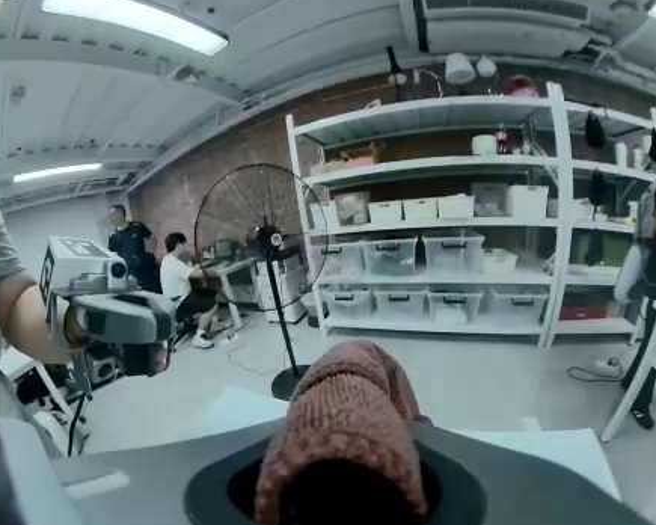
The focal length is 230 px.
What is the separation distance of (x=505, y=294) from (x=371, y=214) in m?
1.197

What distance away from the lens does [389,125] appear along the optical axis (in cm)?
182.7

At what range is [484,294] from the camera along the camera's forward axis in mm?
1538

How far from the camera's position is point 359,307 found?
2026mm

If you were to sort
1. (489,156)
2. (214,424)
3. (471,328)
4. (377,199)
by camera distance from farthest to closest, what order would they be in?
(377,199) → (471,328) → (489,156) → (214,424)

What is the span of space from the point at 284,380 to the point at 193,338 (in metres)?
1.407

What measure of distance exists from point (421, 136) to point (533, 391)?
7.522 ft

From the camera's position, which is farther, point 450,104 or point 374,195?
point 374,195

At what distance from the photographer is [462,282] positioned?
150.2cm

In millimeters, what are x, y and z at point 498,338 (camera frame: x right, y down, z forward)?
(1503, 628, 1611)

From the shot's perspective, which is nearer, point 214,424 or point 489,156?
point 214,424

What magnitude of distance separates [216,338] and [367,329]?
5.623ft

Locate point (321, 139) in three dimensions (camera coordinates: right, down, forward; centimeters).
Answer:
(-6.7, -116.2, 207.3)

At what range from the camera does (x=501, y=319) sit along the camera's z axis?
1479mm

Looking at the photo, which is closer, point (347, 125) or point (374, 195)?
point (347, 125)

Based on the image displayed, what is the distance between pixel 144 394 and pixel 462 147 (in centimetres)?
366.6

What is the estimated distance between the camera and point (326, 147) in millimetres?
2319

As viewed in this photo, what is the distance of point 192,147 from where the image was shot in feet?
10.027

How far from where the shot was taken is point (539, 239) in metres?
1.648

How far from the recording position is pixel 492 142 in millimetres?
1364

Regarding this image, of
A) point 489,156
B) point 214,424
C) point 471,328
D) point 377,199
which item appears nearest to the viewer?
point 214,424

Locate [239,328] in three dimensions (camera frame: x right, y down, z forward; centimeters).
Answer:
(-109.3, 77.1, 260.1)

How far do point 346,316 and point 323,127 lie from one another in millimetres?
1648
